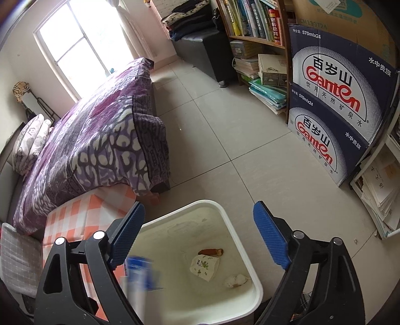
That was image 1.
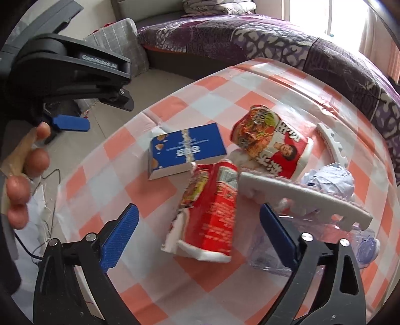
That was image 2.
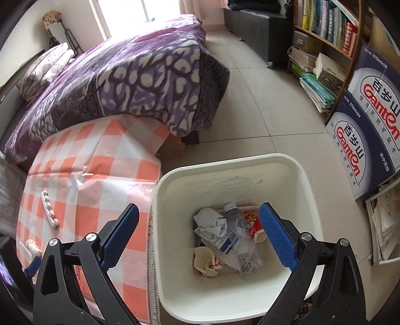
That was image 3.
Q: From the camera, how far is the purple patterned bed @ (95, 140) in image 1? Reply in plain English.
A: About 38.2 cm from the camera.
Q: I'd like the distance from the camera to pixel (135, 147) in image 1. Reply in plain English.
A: The depth is 40.2 cm.
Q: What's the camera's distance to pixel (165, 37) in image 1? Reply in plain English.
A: That's 157.5 cm.
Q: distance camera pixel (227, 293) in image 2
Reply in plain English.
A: Approximately 11.1 cm.
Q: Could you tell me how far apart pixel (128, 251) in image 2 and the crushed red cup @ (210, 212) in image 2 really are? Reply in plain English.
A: It's about 11.8 cm.
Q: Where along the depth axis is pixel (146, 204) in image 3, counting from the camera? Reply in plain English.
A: 20.4 cm.
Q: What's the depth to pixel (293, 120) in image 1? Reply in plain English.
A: It's 54.5 cm away.
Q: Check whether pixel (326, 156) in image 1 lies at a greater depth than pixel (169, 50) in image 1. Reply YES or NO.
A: NO
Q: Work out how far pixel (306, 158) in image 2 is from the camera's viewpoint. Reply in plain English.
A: I'd say 12.3 cm.
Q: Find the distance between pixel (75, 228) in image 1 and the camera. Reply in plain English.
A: That's 32.0 cm.
